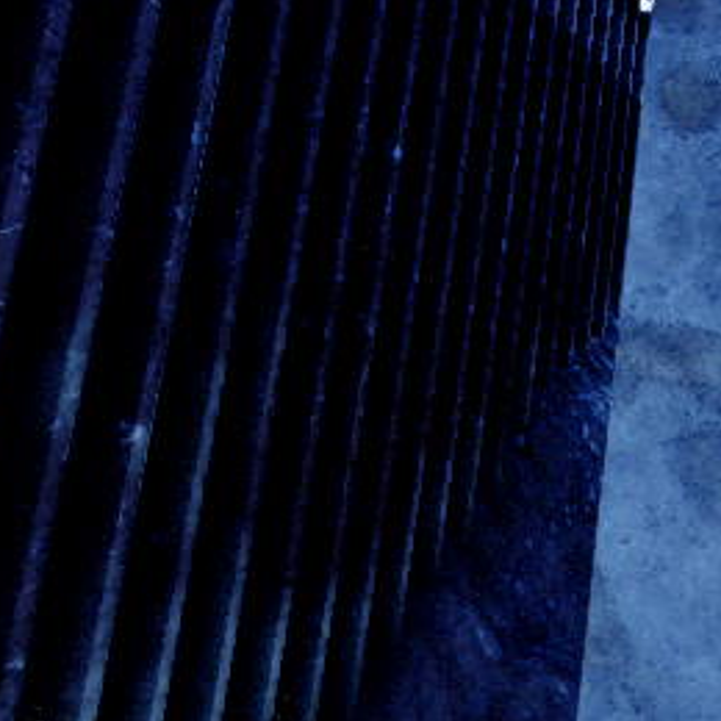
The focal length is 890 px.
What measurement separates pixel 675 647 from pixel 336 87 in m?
4.99

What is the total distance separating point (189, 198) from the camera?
483cm

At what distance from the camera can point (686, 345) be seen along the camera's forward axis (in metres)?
1.55

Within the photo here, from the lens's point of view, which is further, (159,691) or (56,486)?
(159,691)

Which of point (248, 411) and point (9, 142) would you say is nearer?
point (9, 142)

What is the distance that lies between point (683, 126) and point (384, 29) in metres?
5.16

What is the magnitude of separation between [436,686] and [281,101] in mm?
4554

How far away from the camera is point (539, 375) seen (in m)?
9.35

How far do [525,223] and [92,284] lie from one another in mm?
5067

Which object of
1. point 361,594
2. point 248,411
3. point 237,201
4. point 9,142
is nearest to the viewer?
point 9,142

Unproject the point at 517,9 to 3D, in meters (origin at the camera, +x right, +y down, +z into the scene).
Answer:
(1.50, -3.36, 7.91)

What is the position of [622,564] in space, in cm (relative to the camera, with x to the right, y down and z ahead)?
(46, 33, 162)

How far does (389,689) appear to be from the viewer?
7258 mm

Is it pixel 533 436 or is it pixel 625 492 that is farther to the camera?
pixel 533 436

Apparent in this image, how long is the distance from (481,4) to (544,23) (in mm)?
1492

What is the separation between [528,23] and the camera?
795cm

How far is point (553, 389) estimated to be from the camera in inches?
369

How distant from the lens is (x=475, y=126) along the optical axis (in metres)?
7.56

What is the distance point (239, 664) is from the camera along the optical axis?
6109mm

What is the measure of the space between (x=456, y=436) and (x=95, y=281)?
4.12 m

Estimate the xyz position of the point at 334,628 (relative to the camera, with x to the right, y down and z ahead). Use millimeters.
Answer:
(-163, 1815, 6942)

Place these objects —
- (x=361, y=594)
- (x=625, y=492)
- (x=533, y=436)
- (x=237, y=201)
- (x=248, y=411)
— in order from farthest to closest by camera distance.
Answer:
(x=533, y=436), (x=361, y=594), (x=248, y=411), (x=237, y=201), (x=625, y=492)

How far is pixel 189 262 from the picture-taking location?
16.8ft
